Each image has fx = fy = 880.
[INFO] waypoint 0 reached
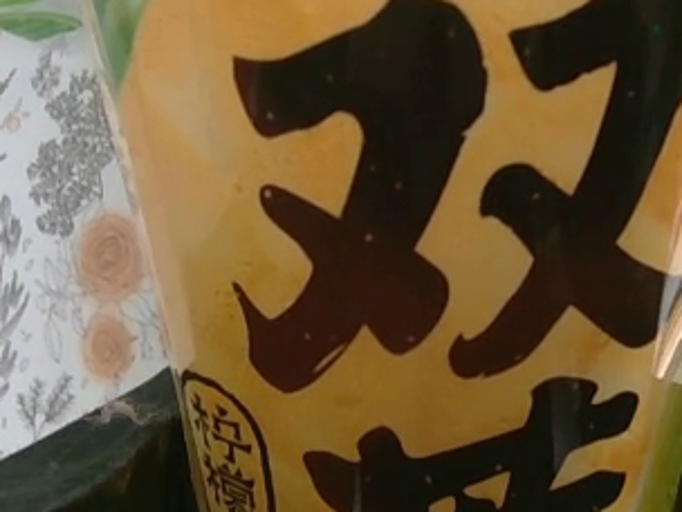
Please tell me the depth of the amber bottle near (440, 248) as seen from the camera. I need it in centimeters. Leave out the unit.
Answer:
6.0
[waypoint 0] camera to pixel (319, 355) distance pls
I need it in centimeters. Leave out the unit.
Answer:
6.6
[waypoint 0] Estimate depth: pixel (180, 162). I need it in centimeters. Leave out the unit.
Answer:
6.4
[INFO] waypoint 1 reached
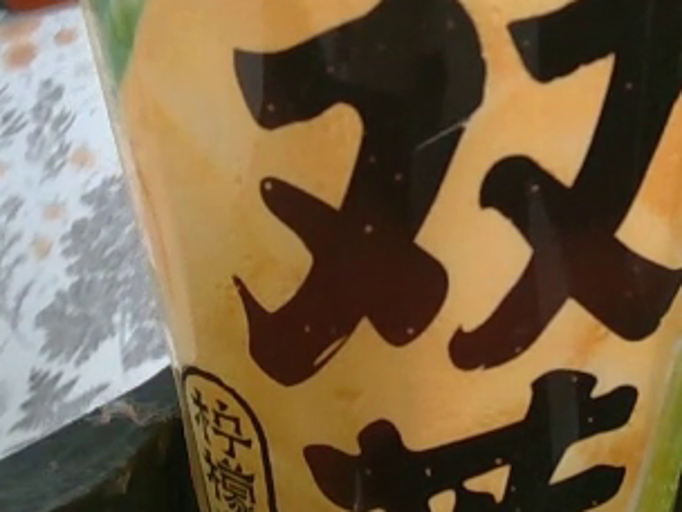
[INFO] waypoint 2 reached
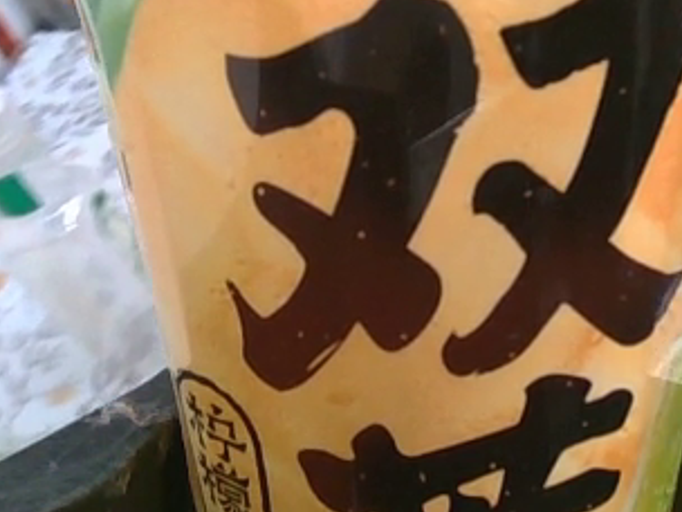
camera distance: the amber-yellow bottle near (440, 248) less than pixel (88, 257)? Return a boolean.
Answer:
True
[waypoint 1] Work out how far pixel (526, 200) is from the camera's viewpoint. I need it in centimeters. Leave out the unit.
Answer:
6.1
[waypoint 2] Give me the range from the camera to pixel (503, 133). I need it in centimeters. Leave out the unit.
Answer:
6.0
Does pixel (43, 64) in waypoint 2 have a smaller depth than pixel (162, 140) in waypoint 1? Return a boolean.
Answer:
False
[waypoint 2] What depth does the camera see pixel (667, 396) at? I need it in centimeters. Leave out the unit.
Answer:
8.0
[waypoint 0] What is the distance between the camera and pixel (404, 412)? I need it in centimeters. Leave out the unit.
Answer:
6.7
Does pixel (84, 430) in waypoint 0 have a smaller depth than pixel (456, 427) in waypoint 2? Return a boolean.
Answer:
False
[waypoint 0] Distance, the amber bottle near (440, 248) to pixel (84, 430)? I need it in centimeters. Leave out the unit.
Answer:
5.4
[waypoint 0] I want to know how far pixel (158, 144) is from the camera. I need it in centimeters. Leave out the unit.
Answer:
6.5
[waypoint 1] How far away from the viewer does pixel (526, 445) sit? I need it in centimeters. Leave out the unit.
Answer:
7.3
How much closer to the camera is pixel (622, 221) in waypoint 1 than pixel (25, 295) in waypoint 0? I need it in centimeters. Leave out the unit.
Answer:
38.0
